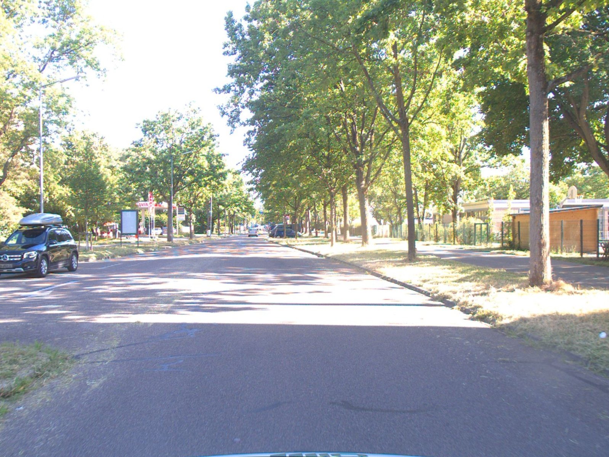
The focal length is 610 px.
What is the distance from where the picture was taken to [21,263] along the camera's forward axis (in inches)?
794

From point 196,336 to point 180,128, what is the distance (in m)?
59.5

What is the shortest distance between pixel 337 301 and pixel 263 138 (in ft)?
101

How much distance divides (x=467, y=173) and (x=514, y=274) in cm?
3490

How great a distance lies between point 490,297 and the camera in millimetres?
11787

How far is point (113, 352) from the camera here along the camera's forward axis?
737 cm

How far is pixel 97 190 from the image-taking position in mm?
37162

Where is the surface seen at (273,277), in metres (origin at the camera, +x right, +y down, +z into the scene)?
(-0.95, 1.42, 18.77)

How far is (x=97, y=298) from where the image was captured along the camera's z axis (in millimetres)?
12981

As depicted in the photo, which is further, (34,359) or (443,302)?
(443,302)

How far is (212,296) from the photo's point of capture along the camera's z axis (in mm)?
13624

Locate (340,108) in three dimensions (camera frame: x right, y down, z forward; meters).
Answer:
(1.91, -6.08, 32.77)

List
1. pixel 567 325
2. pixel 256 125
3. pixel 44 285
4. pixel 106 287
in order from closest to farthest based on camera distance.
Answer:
1. pixel 567 325
2. pixel 106 287
3. pixel 44 285
4. pixel 256 125

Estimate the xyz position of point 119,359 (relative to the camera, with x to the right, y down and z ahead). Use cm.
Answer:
(-212, 143, 698)

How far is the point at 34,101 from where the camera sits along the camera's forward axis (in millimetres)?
39466

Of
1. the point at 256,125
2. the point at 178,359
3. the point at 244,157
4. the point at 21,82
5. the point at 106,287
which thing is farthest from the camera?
the point at 21,82

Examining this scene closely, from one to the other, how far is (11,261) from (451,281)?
14.0 m

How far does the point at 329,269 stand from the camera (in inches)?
898

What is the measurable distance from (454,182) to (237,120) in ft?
74.5

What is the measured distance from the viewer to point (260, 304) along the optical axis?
40.2 ft

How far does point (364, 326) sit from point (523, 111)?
19.3 meters

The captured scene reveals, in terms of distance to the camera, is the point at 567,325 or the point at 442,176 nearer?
the point at 567,325
